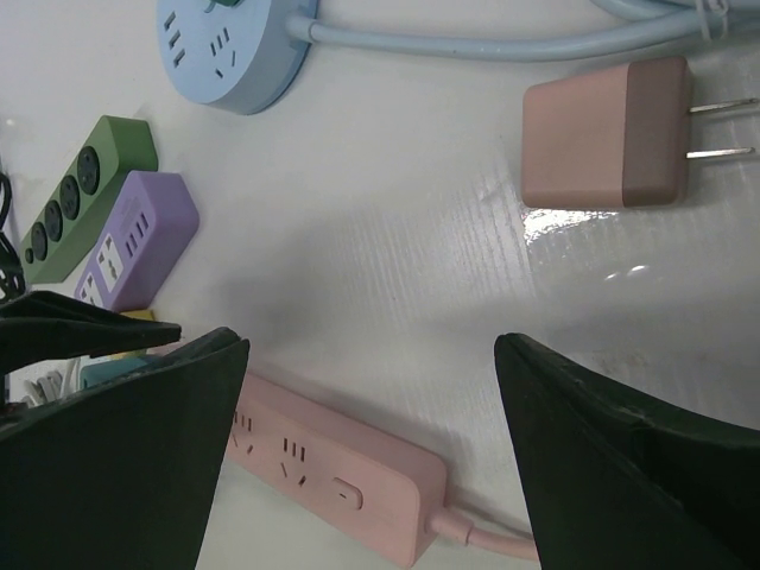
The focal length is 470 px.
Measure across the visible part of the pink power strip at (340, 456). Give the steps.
True size ~ 4.8 cm
Opposite edges: (313, 512), (358, 421)
Size in the image = sqrt((358 - 313)**2 + (512 - 421)**2) = 102 px
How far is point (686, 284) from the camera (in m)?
0.149
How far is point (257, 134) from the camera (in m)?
0.272
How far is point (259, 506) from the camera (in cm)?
30.1
